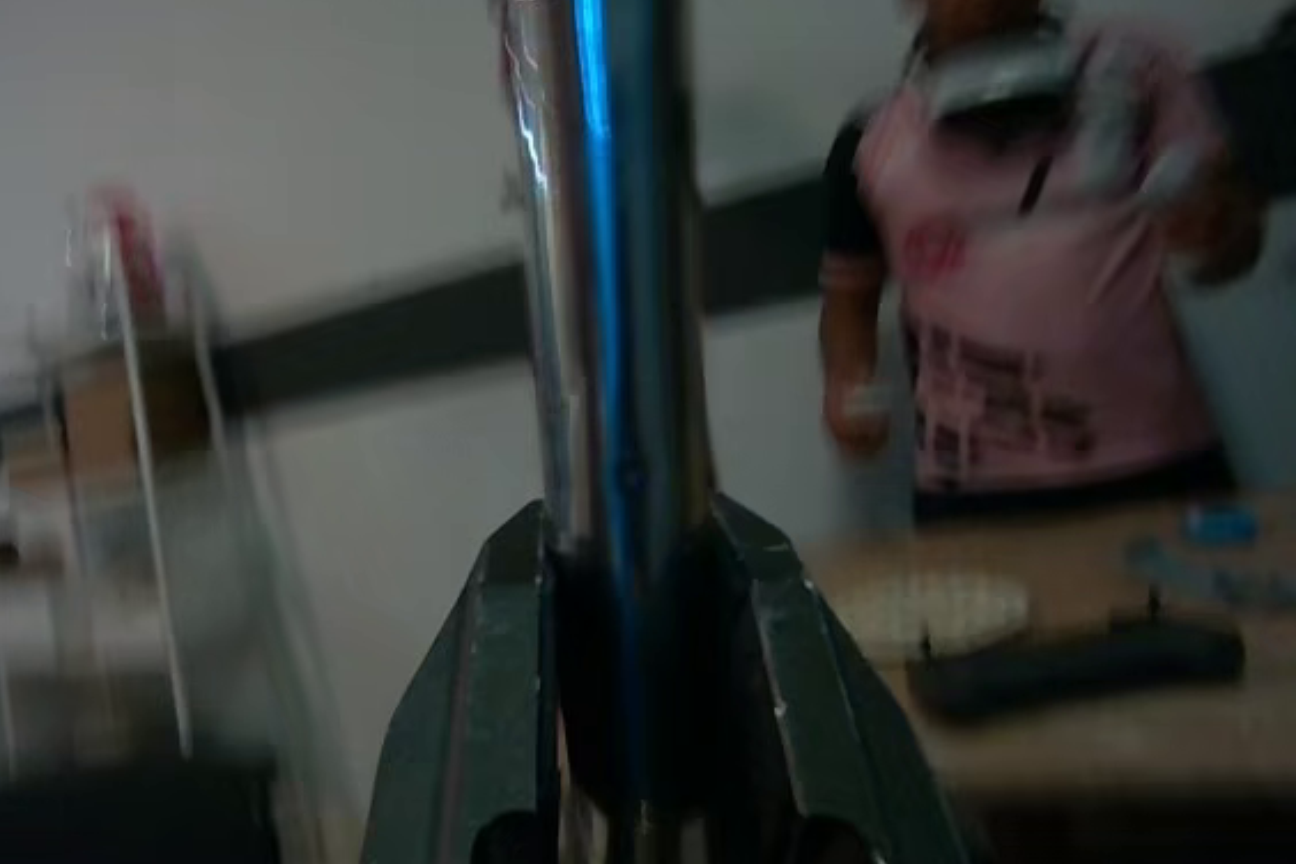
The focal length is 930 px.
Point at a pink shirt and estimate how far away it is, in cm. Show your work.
Pixel: (1053, 380)
Endpoints: (958, 136), (1055, 486)
Size in pixels = sqrt((1055 - 958)**2 + (486 - 136)**2) = 363 px
Physical size ~ 39.8 cm
Distance = focal length * physical size / size in pixels = 930 * 39.8 / 363 = 102.0 cm
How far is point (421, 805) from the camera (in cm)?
6.3
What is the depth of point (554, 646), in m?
0.077
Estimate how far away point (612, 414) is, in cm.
8.4
